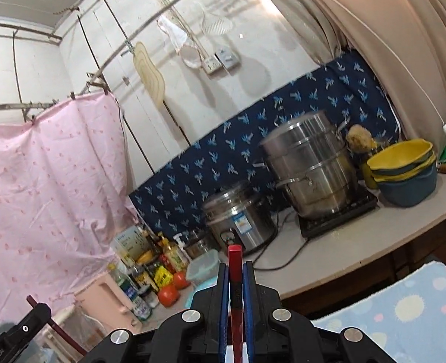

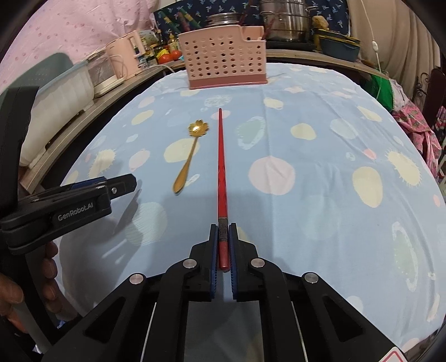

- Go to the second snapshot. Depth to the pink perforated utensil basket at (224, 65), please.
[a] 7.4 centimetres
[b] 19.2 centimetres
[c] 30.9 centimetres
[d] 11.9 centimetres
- c
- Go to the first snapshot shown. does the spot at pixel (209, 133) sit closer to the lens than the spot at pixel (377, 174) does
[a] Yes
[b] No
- b
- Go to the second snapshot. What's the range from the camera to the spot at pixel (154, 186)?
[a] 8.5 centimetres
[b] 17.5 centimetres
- b
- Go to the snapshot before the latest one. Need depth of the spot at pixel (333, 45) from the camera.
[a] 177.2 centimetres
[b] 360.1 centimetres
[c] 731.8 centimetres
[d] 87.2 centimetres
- d
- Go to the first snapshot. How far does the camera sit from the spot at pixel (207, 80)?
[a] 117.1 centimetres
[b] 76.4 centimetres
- a
